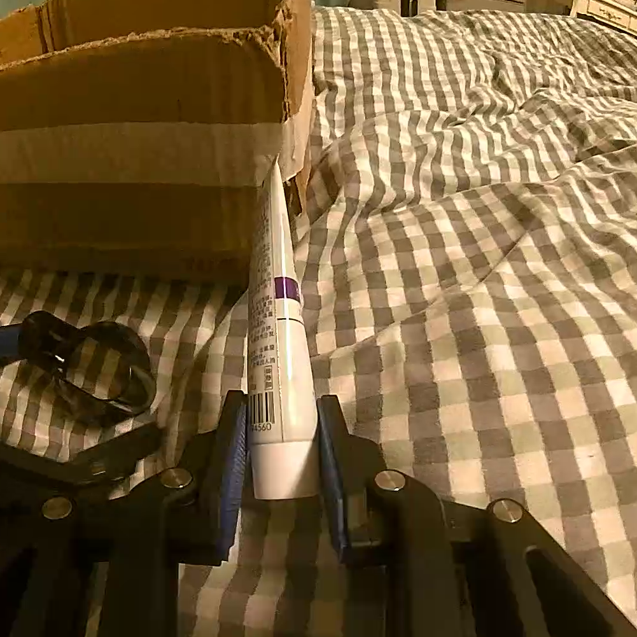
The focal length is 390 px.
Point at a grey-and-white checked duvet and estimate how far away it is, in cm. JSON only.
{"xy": [537, 291], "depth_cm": 13.5}
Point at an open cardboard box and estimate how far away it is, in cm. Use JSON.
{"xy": [104, 132], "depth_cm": 13.6}
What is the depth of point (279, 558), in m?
0.091
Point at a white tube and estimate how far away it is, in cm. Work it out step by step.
Location: (279, 322)
Endpoints: (247, 333), (305, 327)
Size in the image = √((305 − 247)² + (333 − 327)²) = 58 px
Real size ≈ 1.8 cm
Distance = focal length × real size / size in the image = 390 × 1.8 / 58 = 12.1 cm
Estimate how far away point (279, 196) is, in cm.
13.5
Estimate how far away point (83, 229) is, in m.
0.185
